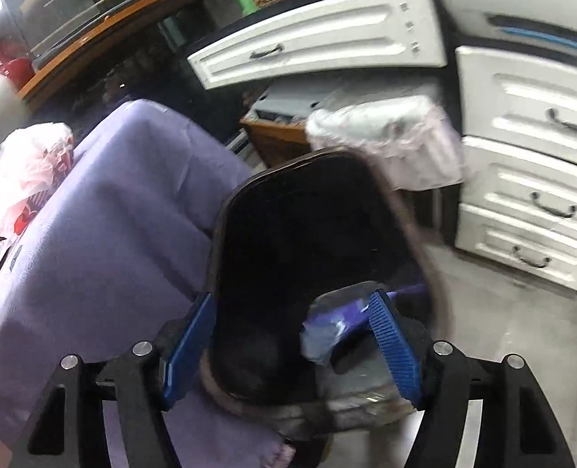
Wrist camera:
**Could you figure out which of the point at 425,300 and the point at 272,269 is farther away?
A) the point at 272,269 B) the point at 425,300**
A

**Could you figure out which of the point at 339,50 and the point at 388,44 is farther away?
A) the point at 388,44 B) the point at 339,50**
B

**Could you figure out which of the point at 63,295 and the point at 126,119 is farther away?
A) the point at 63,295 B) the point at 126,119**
B

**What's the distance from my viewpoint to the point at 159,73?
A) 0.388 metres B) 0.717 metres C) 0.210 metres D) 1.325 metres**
D

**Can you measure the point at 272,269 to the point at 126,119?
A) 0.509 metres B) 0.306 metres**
B

